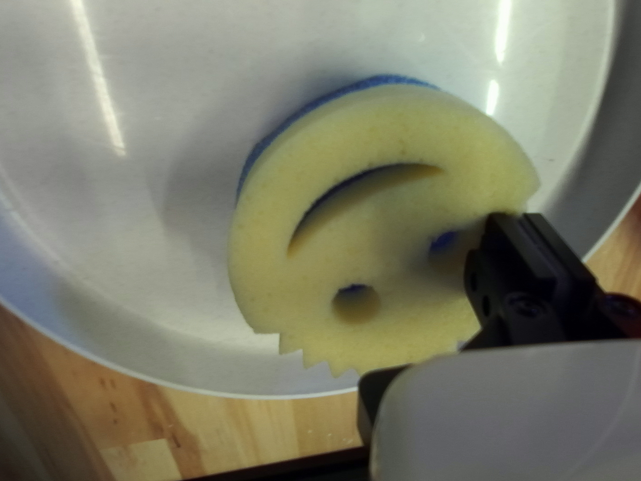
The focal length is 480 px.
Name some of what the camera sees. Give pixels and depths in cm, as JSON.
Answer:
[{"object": "white plate", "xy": [73, 223], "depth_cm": 17.3}]

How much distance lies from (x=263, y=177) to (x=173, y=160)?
0.159 ft

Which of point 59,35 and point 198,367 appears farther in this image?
point 198,367

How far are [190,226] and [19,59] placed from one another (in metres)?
0.075

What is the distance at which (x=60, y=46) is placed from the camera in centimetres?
14.2

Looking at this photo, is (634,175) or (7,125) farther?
(634,175)

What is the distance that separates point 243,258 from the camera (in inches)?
5.74

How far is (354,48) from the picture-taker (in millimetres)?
157

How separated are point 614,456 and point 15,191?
0.181m

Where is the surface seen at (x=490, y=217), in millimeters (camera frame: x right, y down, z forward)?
(53, -7, 147)

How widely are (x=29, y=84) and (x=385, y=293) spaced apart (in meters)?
0.130

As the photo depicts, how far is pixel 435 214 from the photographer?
148mm

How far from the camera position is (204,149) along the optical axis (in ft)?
0.549

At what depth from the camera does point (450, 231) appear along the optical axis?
15.2cm

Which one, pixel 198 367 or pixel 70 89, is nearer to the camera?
pixel 70 89

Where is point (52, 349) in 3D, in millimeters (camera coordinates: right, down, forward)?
(-118, 48, 207)

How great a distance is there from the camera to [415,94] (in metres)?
0.132

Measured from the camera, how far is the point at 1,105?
0.147 meters
